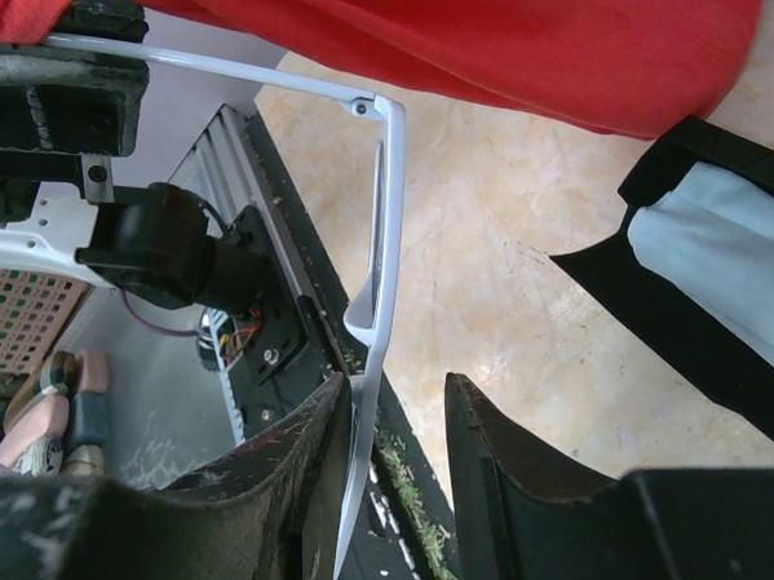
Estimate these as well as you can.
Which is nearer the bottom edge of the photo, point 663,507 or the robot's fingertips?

point 663,507

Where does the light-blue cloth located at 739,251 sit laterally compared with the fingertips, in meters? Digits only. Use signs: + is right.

+0.159

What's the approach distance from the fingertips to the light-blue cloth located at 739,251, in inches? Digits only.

3.7

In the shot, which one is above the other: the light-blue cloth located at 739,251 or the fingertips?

the light-blue cloth located at 739,251

